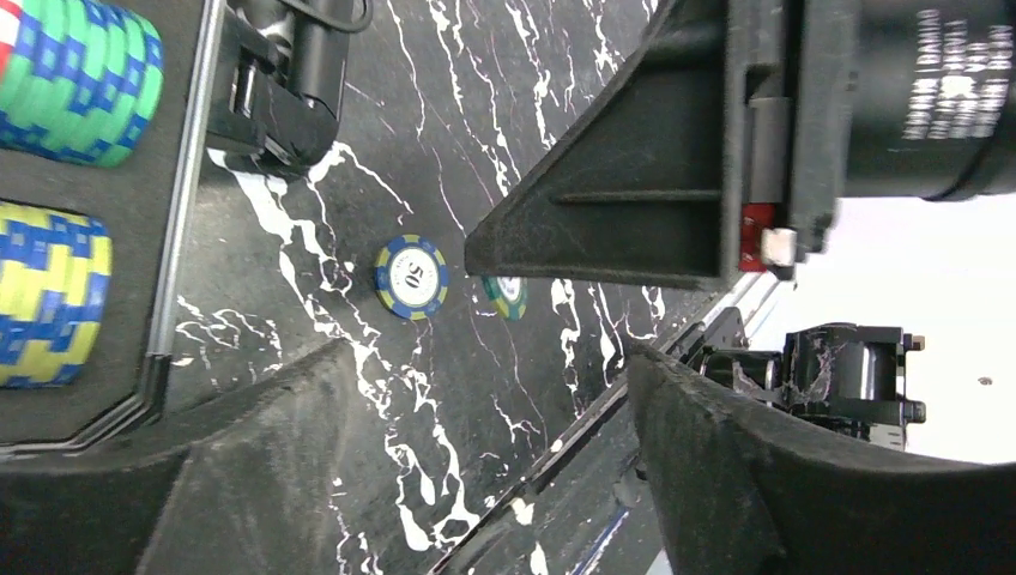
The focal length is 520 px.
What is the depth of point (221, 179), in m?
0.188
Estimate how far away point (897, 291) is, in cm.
57.0
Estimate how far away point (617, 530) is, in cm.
35.0
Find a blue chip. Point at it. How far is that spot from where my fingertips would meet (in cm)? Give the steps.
Where the fingertips would meet: at (490, 354), depth ≈ 14.9 cm
Blue chip: at (411, 268), depth ≈ 24.2 cm
Forward = object depth - fingertip depth = 24.2 - 14.9 = 9.3 cm
Right of the fingertips ≈ -3.8 cm
Down from the fingertips ≈ -2.9 cm
Straight-line distance = √(forward² + right² + down²) = √(9.3² + (-3.8)² + (-2.9)²) = 10.5 cm
